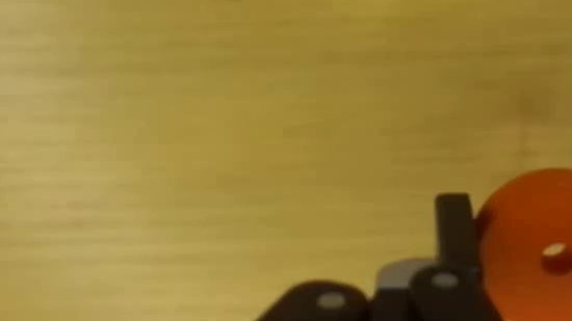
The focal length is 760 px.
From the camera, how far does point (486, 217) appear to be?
16.0 cm

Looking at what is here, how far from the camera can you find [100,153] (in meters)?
0.215

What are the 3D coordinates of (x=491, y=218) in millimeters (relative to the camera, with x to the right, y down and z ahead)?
(44, 13, 159)

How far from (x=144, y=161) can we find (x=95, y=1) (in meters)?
0.044

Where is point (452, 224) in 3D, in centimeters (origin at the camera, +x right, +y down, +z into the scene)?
(3.2, 1.3, 14.6)

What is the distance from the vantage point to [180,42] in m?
0.199

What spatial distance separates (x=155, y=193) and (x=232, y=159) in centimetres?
2.4

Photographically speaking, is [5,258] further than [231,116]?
Yes

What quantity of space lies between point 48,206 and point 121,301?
35 millimetres

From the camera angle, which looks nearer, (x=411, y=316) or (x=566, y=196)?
(x=411, y=316)

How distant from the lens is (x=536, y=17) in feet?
0.592

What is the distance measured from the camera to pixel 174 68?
202 mm

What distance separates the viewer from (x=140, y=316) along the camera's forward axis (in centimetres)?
23.5

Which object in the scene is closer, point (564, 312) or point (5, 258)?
point (564, 312)

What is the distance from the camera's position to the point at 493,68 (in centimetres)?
18.7

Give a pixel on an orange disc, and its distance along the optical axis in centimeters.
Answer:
(559,213), 15.4 centimeters

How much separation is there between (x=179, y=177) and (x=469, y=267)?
0.105m

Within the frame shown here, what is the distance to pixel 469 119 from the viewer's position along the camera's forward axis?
19.4 cm
